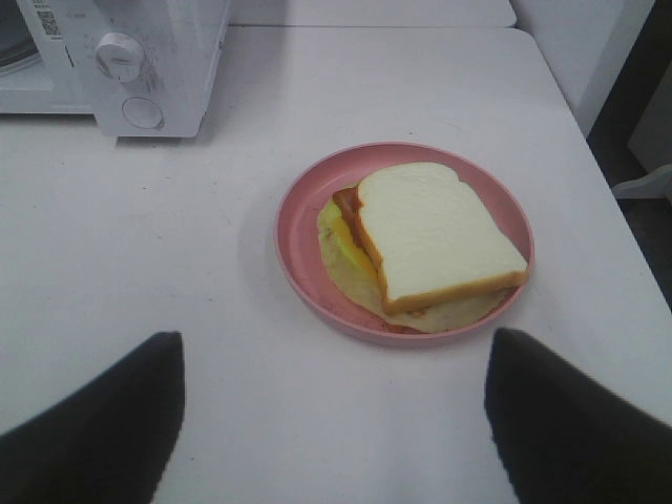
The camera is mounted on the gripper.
| L/R of the sandwich seen at (429, 239) w.r.t. gripper | right |
| fingertips → the pink round plate seen at (303, 211) (cm) | 35.1 |
| distance from camera to the sandwich seen at (429, 239) (cm) | 39.4 |
